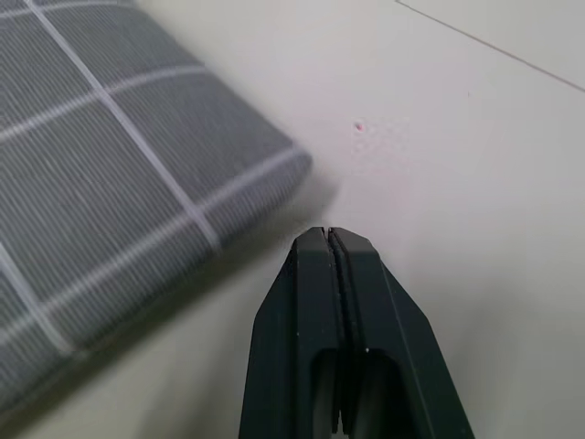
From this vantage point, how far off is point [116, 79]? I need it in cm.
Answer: It's 10.8 cm away.
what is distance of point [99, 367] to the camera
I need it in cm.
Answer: The camera is 8.8 cm from point [99, 367].
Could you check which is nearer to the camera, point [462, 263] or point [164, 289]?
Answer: Point [164, 289] is nearer.
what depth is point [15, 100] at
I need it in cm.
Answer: Looks like 10.0 cm.
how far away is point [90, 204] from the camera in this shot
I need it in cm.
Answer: It's roughly 8.9 cm from the lens.
